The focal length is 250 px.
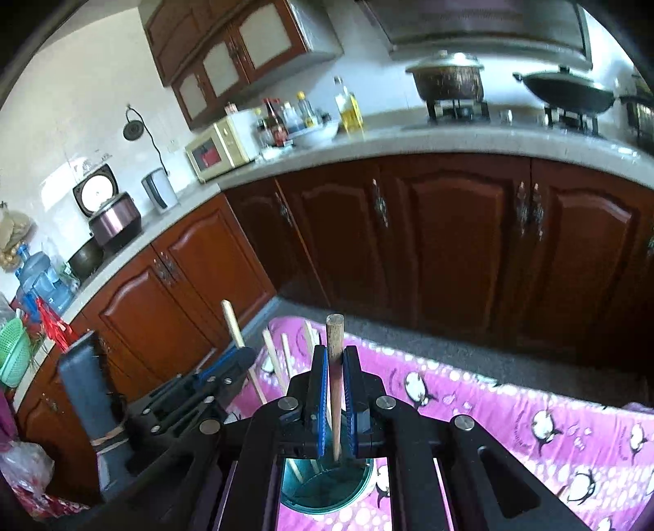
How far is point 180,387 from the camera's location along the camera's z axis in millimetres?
174

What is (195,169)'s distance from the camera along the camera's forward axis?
1.314 meters

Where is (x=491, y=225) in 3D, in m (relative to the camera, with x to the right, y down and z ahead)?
(0.416, -0.168, 0.538)

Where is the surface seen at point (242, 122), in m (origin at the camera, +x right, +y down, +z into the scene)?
(-0.443, -0.856, 1.022)

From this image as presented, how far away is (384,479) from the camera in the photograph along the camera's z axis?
260 millimetres

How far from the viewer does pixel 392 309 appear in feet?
3.253

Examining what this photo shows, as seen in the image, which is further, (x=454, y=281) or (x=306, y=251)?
(x=306, y=251)

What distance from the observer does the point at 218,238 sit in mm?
1103

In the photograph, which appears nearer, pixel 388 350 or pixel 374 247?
pixel 388 350

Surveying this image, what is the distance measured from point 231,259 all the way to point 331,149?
2.572ft

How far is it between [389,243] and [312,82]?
984 millimetres

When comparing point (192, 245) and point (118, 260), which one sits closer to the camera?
point (118, 260)

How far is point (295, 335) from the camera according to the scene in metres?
0.458

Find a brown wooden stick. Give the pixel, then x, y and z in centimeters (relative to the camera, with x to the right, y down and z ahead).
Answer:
(335, 347), at (0.3, 2.6, 11.2)

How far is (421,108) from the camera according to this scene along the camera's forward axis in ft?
2.712

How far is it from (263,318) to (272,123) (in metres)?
1.052

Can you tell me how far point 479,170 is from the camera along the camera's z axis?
465 millimetres

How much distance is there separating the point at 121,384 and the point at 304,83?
5.654 feet
